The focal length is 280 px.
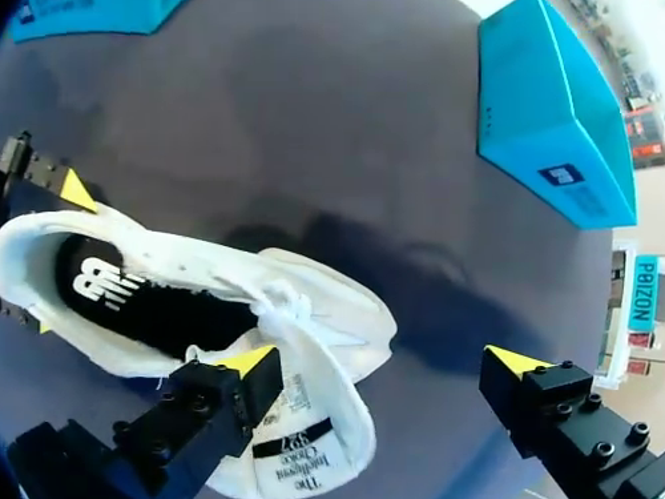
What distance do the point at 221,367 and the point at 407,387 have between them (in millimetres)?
237

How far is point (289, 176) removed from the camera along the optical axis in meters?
0.230

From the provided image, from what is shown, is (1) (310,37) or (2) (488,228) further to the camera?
(2) (488,228)

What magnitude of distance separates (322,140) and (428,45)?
0.726 feet

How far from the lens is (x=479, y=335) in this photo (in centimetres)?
29.8

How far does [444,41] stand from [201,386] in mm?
448

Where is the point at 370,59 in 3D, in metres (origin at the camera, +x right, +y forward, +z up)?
(0.033, 0.257, 0.211)

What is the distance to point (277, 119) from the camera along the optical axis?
0.743 feet

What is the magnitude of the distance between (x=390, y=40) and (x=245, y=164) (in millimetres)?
232

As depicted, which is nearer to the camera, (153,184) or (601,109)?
(153,184)

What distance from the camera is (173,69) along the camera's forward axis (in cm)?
19.2

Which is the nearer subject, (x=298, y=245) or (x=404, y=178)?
(x=298, y=245)

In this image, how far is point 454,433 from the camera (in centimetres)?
28.5

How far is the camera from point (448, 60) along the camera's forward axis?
296 millimetres

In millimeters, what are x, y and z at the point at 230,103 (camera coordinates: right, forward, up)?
(-95, 212, 126)

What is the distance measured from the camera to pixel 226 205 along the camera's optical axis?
21.3cm

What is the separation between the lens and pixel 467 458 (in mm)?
294
